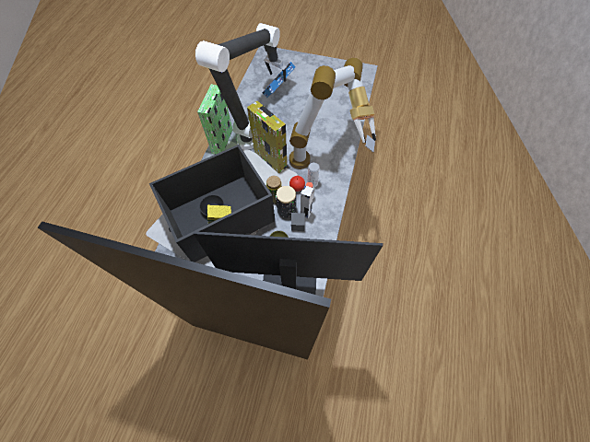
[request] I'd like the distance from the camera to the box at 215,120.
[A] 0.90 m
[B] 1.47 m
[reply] [B] 1.47 m
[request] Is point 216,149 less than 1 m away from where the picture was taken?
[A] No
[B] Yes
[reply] [A] No
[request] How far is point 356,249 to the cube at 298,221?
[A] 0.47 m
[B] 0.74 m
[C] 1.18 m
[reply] [A] 0.47 m
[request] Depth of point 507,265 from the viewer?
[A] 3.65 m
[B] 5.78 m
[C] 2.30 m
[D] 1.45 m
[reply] [C] 2.30 m
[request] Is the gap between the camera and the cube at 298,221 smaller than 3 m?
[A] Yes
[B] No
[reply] [A] Yes
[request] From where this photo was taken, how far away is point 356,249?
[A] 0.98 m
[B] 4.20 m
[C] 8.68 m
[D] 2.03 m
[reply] [A] 0.98 m
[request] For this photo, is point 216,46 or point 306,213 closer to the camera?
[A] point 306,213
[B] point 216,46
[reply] [B] point 216,46
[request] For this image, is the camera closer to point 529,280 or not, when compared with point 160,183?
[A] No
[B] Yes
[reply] [A] No
